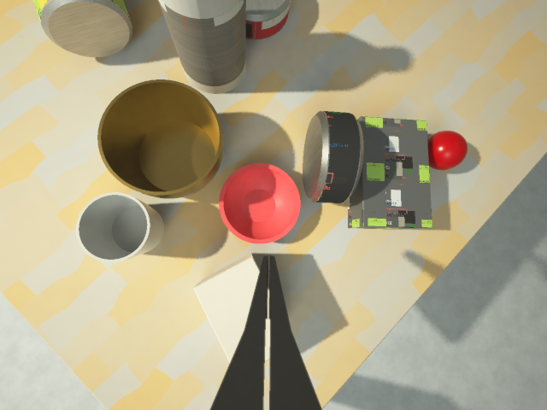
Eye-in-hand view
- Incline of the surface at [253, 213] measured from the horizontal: 0°
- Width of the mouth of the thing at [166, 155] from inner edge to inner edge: 9 centimeters
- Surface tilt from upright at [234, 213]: 46°
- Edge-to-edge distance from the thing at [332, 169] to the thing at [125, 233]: 14 centimeters
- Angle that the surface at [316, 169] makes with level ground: 90°
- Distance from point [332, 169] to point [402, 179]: 9 centimeters
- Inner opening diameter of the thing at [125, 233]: 5 centimeters
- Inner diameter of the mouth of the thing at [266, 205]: 7 centimeters
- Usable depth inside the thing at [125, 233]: 5 centimeters
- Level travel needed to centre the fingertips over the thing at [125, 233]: 12 centimeters
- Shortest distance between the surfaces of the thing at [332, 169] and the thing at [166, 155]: 8 centimeters
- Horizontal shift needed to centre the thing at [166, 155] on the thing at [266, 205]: 10 centimeters
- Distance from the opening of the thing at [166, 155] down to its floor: 6 centimeters
